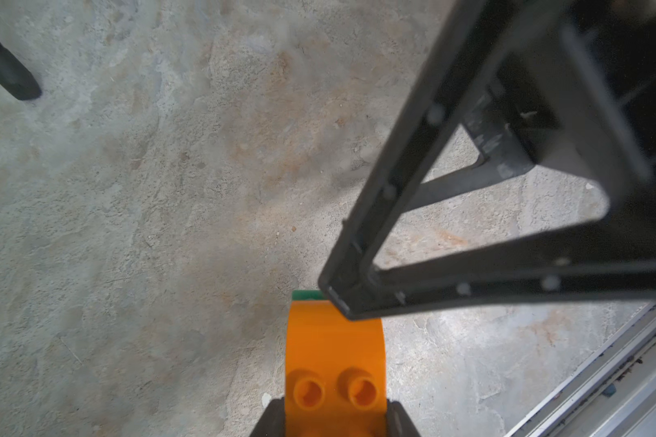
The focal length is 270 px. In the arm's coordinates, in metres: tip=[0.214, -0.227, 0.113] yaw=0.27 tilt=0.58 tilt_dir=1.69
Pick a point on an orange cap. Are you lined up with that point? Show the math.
Orange cap: at (334, 371)
Where the gripper would land: (339, 411)
Error right in the image ≈ -0.003 m
Error up in the image ≈ 0.019 m
Image right, in the arm's axes = (cos(yaw), sin(yaw)) = (cos(0.27), sin(0.27)) = (0.964, 0.267)
Image up, in the arm's axes = (-sin(yaw), cos(yaw)) = (-0.267, 0.964)
Move = error right * image right + error up * image up = -0.003 * (0.964, 0.267) + 0.019 * (-0.267, 0.964) = (-0.008, 0.018) m
Goal = tip + move = (0.214, -0.227) + (-0.008, 0.018) = (0.206, -0.209) m
Distance to move = sqrt((-0.008)^2 + 0.018^2) = 0.01970 m
Lined up (within 0.02 m)? 0.01970 < 0.02, so yes
